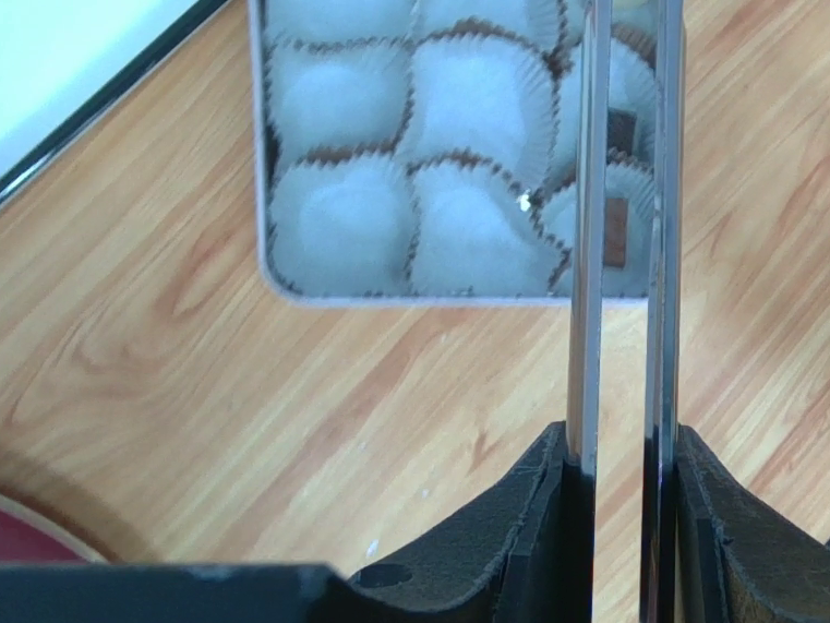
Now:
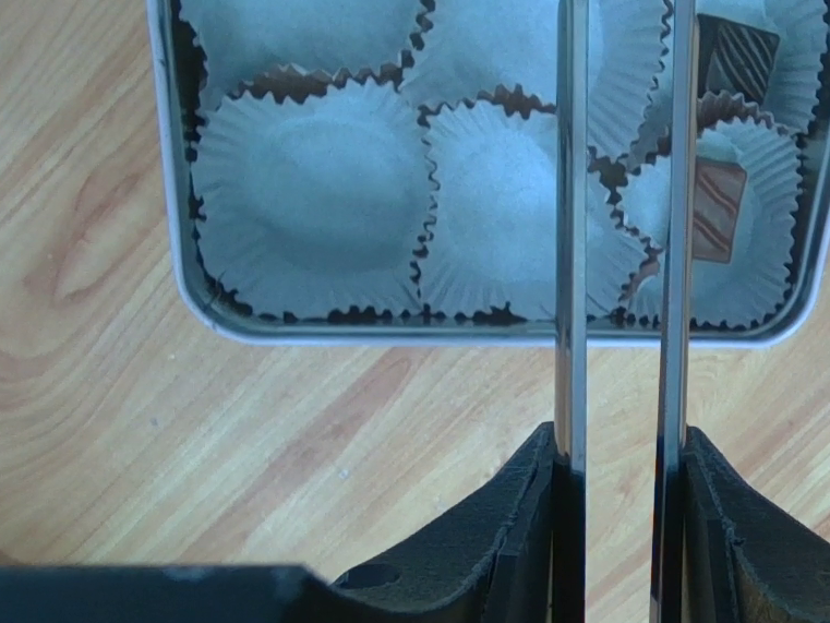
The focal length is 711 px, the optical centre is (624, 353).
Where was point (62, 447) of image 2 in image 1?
[166, 427]
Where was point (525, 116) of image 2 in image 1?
[473, 169]
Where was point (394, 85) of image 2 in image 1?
[391, 154]
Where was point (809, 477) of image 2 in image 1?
[728, 447]
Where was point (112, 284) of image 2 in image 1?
[210, 305]
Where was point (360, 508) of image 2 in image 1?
[375, 476]
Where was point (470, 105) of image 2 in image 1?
[440, 163]
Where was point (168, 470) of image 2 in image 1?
[237, 444]
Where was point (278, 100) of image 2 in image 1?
[322, 166]
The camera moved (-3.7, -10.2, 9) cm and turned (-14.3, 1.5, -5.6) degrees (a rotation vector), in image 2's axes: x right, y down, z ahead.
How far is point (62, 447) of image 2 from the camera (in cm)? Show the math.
In image 1: (166, 427)
Lens distortion: small
Without the rotation = (166, 427) rotated by (14.3, -1.5, 5.6) degrees = (136, 201)
Disparity in y = 201 - 447 = -246 px
Pixels from centre = 201 - 353 = -152 px
Depth = (focal length * move down - pixels from centre * move ahead) / disparity = (711 * (-10.2) - (-152) * 9) / (-246) = (-7252.2 - (-1368)) / (-246) = -5884.2 / (-246) = 23.9 cm
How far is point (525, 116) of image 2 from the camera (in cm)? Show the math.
In image 1: (473, 169)
Lens distortion: small
Without the rotation = (473, 169) rotated by (14.3, -1.5, 5.6) degrees = (466, -57)
Disparity in y = -57 - 116 = -173 px
Pixels from centre = -57 - 353 = -410 px
Depth = (focal length * move down - pixels from centre * move ahead) / disparity = (711 * (-10.2) - (-410) * 9) / (-173) = (-7252.2 - (-3690)) / (-173) = -3562.2 / (-173) = 20.6 cm
